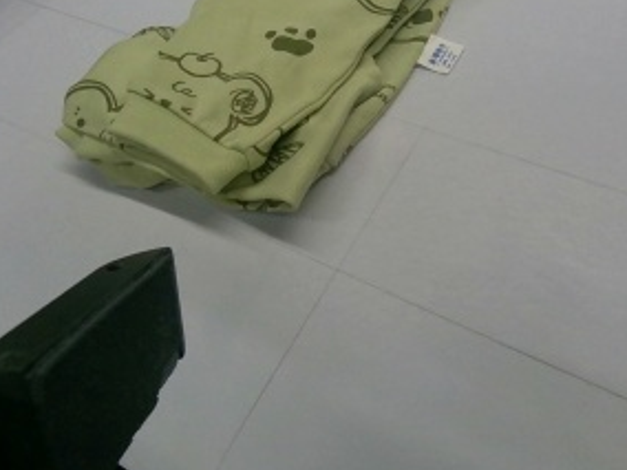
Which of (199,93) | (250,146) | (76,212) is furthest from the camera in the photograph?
(76,212)

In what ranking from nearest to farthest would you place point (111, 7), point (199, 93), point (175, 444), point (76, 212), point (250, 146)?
point (175, 444) < point (250, 146) < point (199, 93) < point (76, 212) < point (111, 7)

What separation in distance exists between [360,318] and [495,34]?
0.193 meters

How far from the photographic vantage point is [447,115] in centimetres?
25.0

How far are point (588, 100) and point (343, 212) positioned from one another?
0.144m

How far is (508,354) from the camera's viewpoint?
0.181 metres

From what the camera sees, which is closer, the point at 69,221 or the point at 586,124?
the point at 586,124

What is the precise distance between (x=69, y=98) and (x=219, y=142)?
9.0 cm

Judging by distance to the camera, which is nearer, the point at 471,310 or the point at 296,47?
the point at 471,310

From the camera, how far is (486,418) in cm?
17.1

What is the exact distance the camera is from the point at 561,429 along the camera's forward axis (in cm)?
16.3

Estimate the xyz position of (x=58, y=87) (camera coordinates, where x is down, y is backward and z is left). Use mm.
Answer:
(-92, -320, 157)

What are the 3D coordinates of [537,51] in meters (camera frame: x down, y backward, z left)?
(-0.106, -0.262, -0.129)

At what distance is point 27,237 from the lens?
0.261 m

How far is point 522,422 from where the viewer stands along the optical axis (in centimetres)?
16.8

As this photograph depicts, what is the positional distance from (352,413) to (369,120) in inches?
5.76

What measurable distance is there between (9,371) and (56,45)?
0.348 m

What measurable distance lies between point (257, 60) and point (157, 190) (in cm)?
8.5

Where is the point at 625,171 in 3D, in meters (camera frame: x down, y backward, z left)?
(-0.031, -0.212, -0.149)

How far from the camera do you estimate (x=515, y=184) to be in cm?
22.0

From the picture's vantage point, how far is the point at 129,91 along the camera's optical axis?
240 millimetres

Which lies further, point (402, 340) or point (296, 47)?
point (296, 47)

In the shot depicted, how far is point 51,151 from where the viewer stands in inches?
11.48
